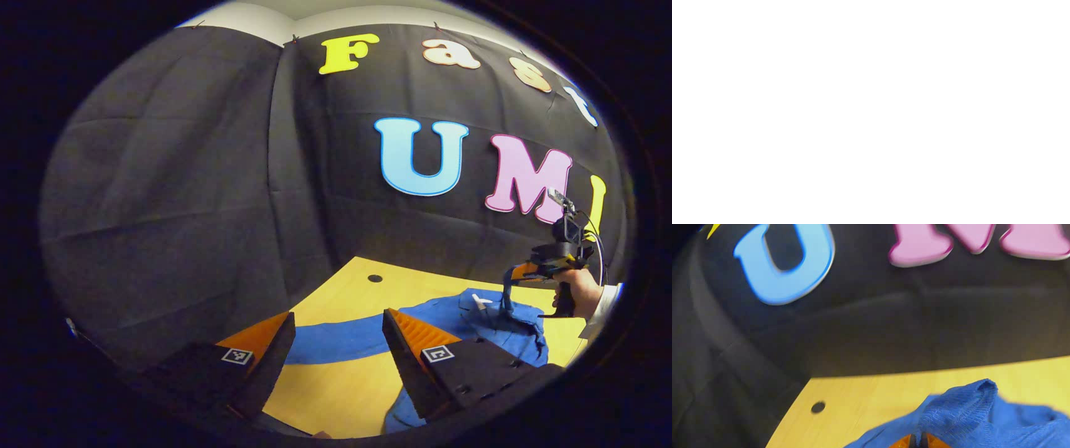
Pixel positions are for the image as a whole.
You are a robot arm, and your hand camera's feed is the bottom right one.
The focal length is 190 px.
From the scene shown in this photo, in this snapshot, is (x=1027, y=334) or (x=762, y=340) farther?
(x=762, y=340)

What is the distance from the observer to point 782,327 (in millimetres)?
501

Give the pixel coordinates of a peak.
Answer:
(981, 388)

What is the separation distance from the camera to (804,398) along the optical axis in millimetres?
573

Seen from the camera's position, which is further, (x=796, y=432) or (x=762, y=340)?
(x=762, y=340)

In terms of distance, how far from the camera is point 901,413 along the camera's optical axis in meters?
0.375

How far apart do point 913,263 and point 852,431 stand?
433 mm

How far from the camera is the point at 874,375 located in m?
0.545

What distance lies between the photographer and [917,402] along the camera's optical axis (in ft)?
1.278

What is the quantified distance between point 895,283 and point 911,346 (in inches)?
7.16

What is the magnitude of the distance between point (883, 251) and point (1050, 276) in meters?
0.340

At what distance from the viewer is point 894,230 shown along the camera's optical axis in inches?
11.08

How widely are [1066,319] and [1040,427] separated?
0.989 feet

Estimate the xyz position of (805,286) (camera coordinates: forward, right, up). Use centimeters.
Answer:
(39.3, -15.7, 13.4)

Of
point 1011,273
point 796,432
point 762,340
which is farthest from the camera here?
point 762,340

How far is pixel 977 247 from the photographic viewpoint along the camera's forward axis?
0.249 m

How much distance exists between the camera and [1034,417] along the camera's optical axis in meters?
0.199

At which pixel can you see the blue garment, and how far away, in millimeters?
(1020,441), 173 millimeters

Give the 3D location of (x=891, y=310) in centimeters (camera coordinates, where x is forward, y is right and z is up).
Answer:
(39.0, 4.3, 6.3)
